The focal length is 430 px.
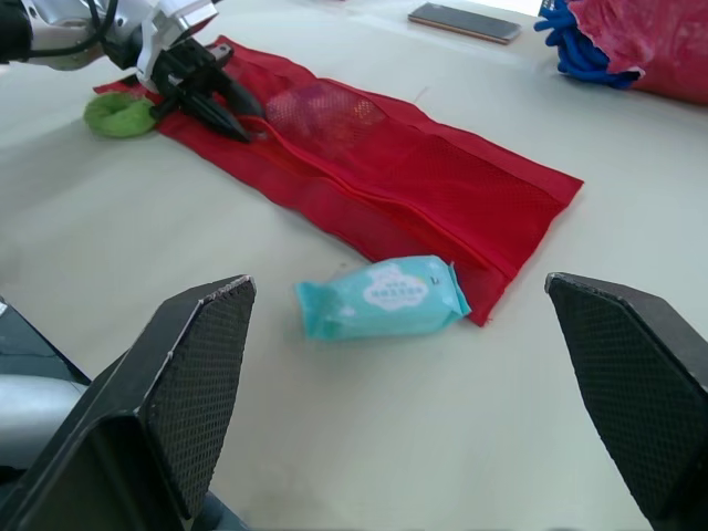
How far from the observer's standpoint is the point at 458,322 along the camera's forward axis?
27.8 centimetres

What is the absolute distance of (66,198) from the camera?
1.206ft

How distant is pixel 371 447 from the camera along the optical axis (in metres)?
0.226

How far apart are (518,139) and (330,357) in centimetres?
30.0

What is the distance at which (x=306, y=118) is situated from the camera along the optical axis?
0.421 meters

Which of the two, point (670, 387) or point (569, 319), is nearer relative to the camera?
point (670, 387)

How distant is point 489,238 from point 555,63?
14.83 inches

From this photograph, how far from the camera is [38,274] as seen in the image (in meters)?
0.312

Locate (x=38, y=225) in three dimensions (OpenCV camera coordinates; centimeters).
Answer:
(-25.9, -3.4, 34.6)

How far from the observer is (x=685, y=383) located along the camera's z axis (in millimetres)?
61

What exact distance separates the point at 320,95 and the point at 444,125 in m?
0.130

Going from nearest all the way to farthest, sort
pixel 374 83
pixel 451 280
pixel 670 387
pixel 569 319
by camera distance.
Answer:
pixel 670 387, pixel 569 319, pixel 451 280, pixel 374 83

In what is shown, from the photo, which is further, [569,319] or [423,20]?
[423,20]

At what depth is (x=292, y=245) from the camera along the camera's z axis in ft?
1.082

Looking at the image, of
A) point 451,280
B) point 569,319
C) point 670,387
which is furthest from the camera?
point 451,280

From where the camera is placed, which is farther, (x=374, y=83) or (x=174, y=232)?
(x=374, y=83)

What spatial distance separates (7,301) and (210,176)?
17.9 cm

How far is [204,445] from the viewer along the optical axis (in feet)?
0.231

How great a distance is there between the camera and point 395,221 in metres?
0.331

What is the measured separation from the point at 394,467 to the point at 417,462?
0.012 meters

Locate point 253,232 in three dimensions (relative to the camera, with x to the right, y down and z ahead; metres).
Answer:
(-0.081, -0.027, 0.339)

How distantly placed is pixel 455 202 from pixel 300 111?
18.9 cm

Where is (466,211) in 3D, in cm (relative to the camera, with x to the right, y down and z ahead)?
(8.5, -4.3, 33.5)
